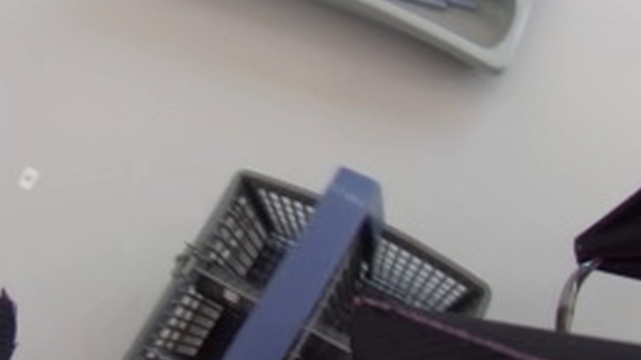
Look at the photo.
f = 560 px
The straight-line distance between the basket near (267, 358) and the spot at (639, 60) is 0.431 m.
The distance from the camera to the basket near (267, 358) comes out to 0.172 m.
The spot at (21, 48) appears at a camera distance of 0.490 m.
